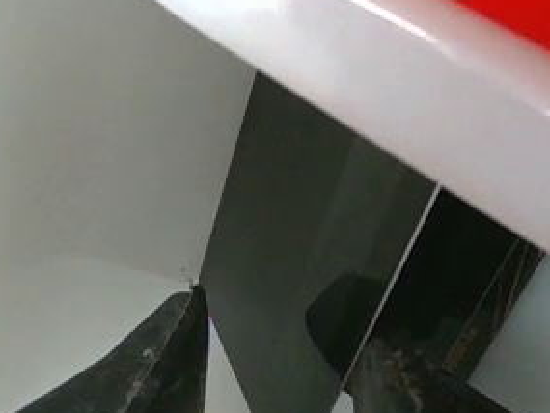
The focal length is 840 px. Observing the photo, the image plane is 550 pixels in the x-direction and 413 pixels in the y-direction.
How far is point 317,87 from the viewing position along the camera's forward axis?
59 millimetres

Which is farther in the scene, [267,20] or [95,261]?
[95,261]

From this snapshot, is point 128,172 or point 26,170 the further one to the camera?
point 128,172

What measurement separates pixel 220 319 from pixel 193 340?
0.036 meters

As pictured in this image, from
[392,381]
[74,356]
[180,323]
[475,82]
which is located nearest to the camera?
[475,82]

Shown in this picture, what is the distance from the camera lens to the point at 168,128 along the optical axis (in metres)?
0.133

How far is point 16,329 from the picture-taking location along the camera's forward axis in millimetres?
129

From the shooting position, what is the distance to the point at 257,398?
17.2 centimetres

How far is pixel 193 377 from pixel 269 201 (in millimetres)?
35

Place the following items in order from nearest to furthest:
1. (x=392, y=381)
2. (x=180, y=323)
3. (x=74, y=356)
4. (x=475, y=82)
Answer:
(x=475, y=82)
(x=392, y=381)
(x=180, y=323)
(x=74, y=356)

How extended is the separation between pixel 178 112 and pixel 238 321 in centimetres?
5.4

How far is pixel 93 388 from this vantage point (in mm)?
100

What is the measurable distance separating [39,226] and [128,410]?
3.7cm

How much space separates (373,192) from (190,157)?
0.034 metres

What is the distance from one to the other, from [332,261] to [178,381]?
0.036 meters

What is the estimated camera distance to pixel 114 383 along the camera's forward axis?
4.02 inches

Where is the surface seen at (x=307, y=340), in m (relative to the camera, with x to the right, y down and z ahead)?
(0.006, 0.025, 0.154)

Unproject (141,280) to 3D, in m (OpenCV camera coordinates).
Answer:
(-0.025, 0.014, 0.157)

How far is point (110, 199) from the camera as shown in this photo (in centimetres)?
13.1

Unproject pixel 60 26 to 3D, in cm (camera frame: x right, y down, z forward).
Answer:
(-2.5, -2.1, 9.8)

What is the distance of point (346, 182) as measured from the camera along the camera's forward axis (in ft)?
0.448

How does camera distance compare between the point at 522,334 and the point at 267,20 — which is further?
the point at 522,334

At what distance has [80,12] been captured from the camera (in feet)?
0.328
